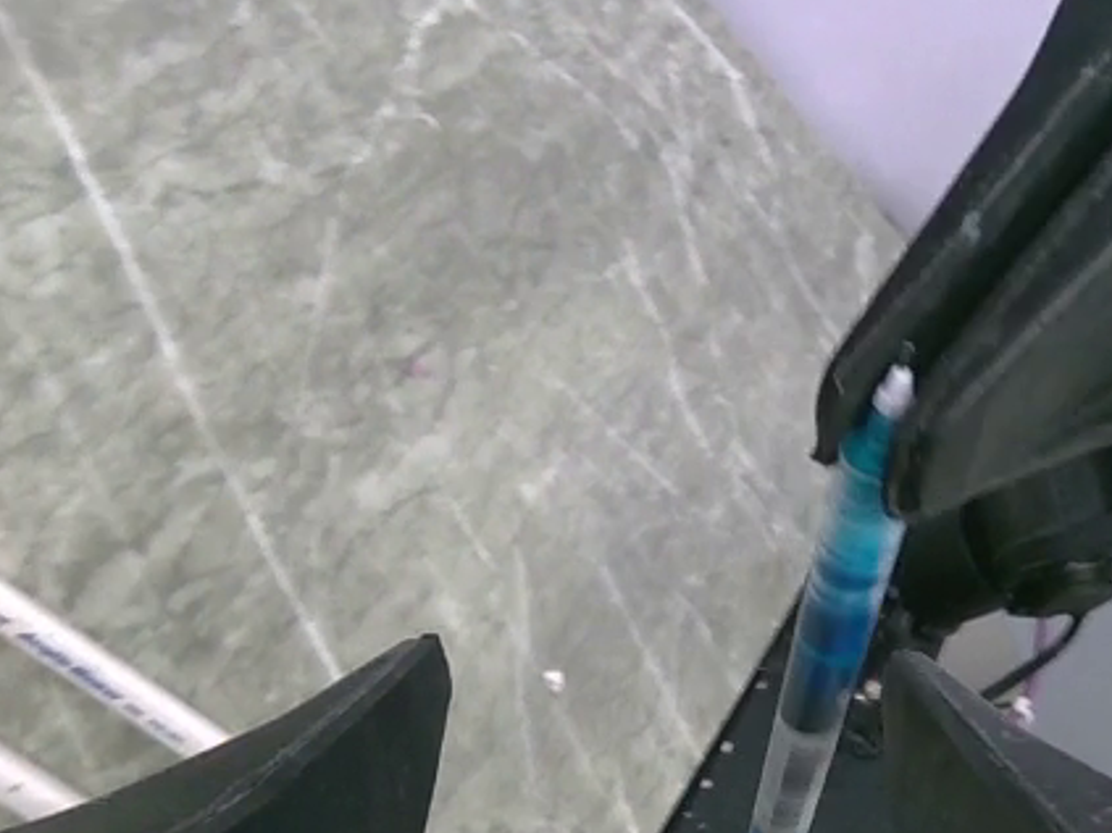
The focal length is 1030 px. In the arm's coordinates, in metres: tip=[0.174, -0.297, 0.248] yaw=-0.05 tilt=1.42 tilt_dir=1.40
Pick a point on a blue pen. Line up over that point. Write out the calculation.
Blue pen: pixel (858, 542)
Going straight down, the gripper lands at: (665, 670)
Gap right in the picture ≈ 0.001 m
Gap up in the picture ≈ 0.004 m
Picture right, in the arm's axes = (cos(yaw), sin(yaw)) = (cos(-0.05), sin(-0.05)) = (0.999, -0.050)
Picture up, in the arm's axes = (-sin(yaw), cos(yaw)) = (0.050, 0.999)
Move = gap right × picture right + gap up × picture up = 0.001 × (0.999, -0.050) + 0.004 × (0.050, 0.999) = (0.001, 0.004) m
Goal = tip + move = (0.174, -0.297) + (0.001, 0.004) = (0.175, -0.293) m
Distance to move = √(0.001² + 0.004²) = 0.004 m
Lined up to begin with (within 0.02 m)? 0.004 < 0.02, so yes
